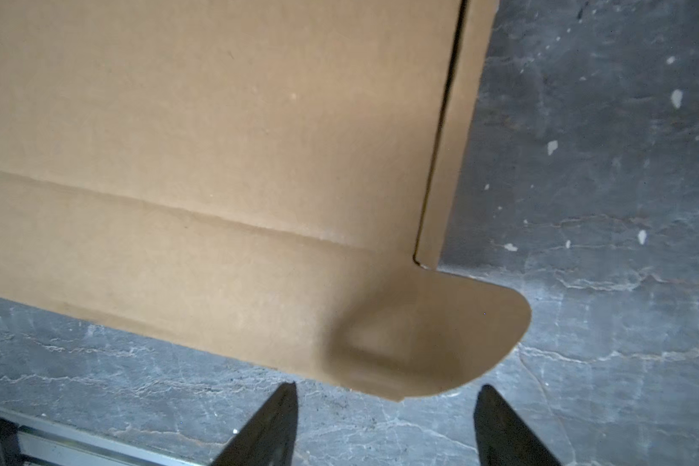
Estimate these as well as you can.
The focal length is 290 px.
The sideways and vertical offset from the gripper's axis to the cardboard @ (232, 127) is 2.0 inches left and 3.0 inches up.
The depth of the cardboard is 3.6 inches.
